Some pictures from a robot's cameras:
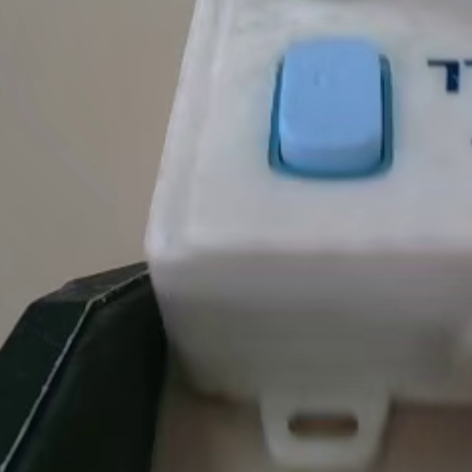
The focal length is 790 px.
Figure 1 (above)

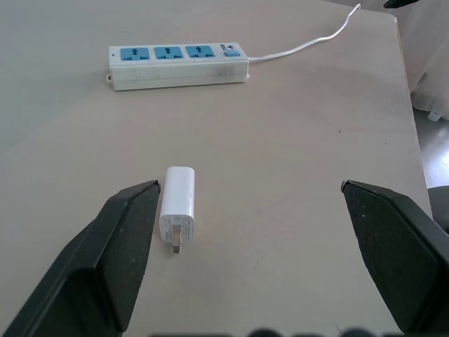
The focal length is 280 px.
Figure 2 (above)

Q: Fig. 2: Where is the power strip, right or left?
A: Left.
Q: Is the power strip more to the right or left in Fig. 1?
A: Right.
